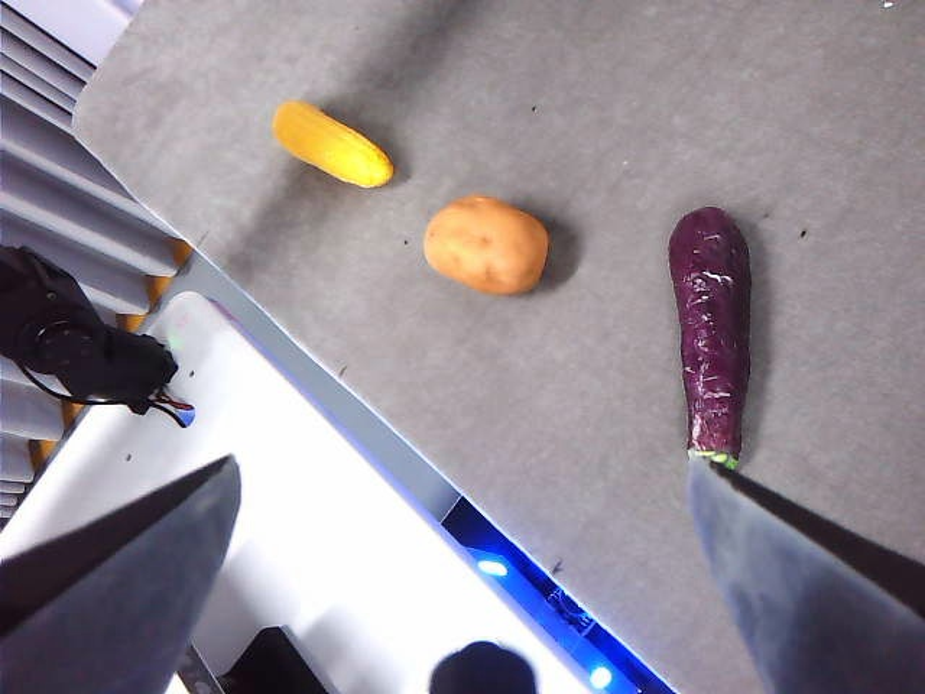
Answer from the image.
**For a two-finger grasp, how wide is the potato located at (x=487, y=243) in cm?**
6.1 cm

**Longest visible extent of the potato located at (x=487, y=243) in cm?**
8.6 cm

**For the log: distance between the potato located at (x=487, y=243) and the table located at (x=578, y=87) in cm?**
15.9 cm

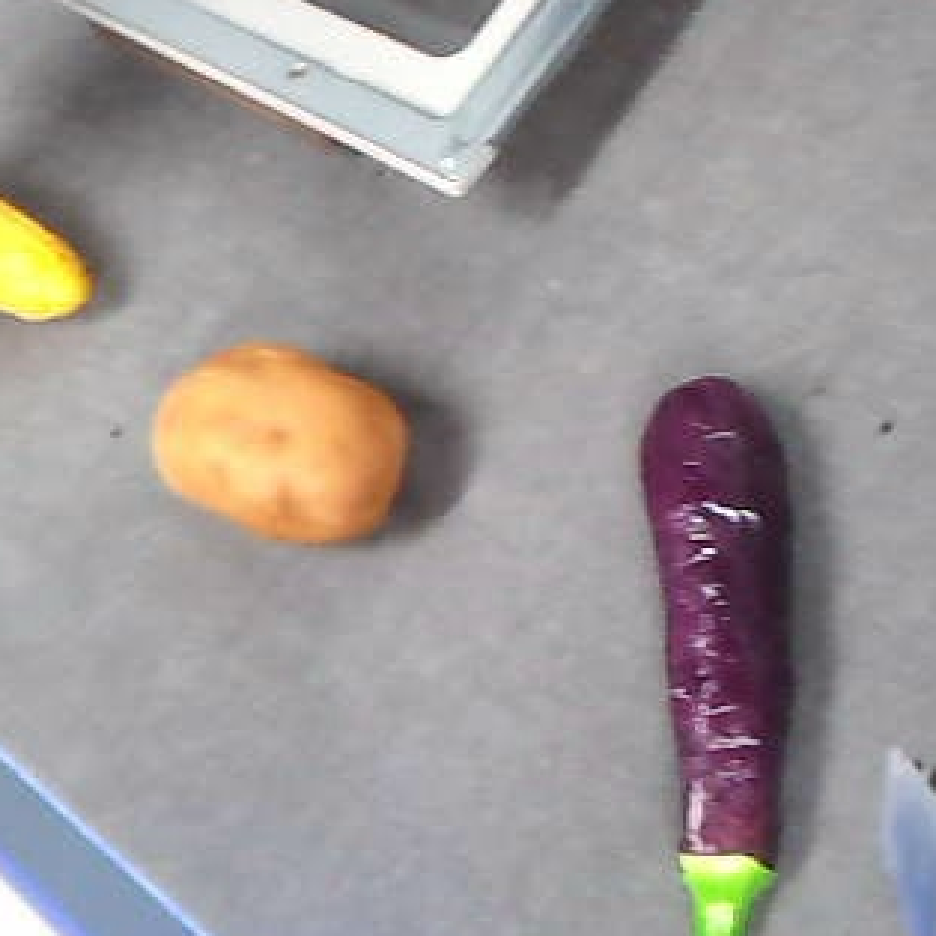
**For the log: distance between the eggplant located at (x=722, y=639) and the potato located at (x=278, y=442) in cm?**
15.1 cm

